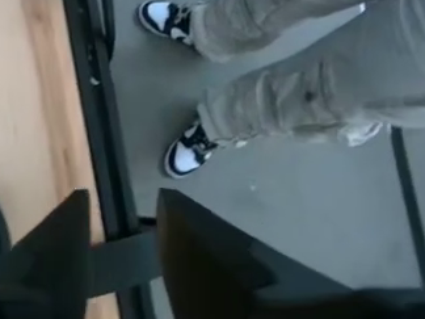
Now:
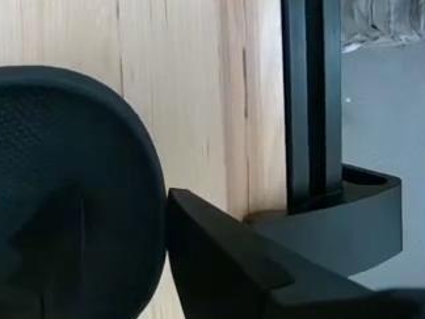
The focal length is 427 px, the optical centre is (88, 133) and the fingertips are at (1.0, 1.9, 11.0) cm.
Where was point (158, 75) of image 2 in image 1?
[12, 168]
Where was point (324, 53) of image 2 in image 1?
[115, 153]
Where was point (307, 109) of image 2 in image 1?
[110, 185]
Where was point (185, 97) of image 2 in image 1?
[31, 179]
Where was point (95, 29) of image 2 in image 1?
out of view
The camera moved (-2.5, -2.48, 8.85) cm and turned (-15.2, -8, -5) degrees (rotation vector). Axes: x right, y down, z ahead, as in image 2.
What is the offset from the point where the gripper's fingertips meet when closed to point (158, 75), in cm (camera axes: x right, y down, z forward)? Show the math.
Match in image 1: (12, 168)
Lens distortion: small
Corrected for the turn = (12, 168) rotated by (15.2, 8, 5) degrees = (74, 50)
Shift in x = 74 - 158 = -84 px
Pixels from centre = 74 - 88 = -14 px
Depth = (focal length * move right - pixels from centre * move ahead) / shift = (427 * (-2.5) - (-14) * 8.85) / (-84) = (-1067.5 - (-123.9)) / (-84) = -943.6 / (-84) = 11.2 cm
Right of the camera = (x - centre x) * depth / focal length = (158 - 88) * 11.2 / 427 = 1.8 cm
Down from the camera = (y - centre y) * depth / focal length = (75 - 133) * 11.2 / 427 = -1.5 cm
Offset = (right, down, depth) - fingertips = (1.8, -1.5, 11.2) - (1.0, 1.9, 11.0) = (0.8, -3.4, 0.2) cm
Between the fingers? no
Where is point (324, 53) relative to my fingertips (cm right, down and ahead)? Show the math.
Match in image 1: (115, 153)
Lens distortion: small
Corrected for the turn = (115, 153) rotated by (15.2, 8, 5) degrees = (181, 43)
Shift in x = 181 - 324 = -143 px
Pixels from centre = 181 - 88 = 93 px
Depth = (focal length * move right - pixels from centre * move ahead) / shift = (427 * (-2.5) - 93 * 8.85) / (-143) = (-1067.5 - 823.05) / (-143) = -1890.55 / (-143) = 13.2 cm
Right of the camera = (x - centre x) * depth / focal length = (324 - 88) * 13.2 / 427 = 7.3 cm
Down from the camera = (y - centre y) * depth / focal length = (53 - 133) * 13.2 / 427 = -2.5 cm
Offset = (right, down, depth) - fingertips = (7.3, -2.5, 13.2) - (1.0, 1.9, 11.0) = (6.3, -4.4, 2.2) cm
Between the fingers? no
